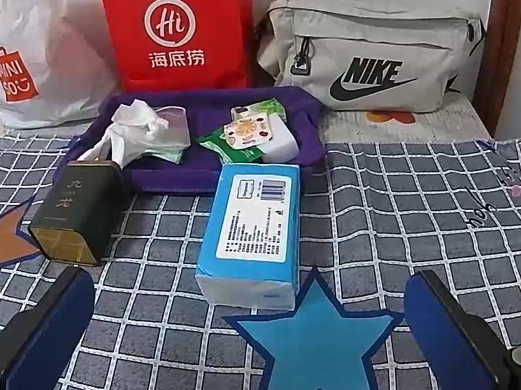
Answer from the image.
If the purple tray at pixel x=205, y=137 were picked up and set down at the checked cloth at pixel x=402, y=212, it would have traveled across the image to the right.
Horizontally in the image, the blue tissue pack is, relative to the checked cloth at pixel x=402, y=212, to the left.
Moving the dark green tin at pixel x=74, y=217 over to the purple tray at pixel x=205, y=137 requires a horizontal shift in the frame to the right.
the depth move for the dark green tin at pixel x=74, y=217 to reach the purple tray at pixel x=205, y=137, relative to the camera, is farther
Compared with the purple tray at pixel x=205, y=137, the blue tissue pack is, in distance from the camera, closer.
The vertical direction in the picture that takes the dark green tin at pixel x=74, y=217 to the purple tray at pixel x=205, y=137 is up.
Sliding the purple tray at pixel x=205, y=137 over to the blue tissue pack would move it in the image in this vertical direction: down.
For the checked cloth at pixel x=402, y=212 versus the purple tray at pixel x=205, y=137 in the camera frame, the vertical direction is down.
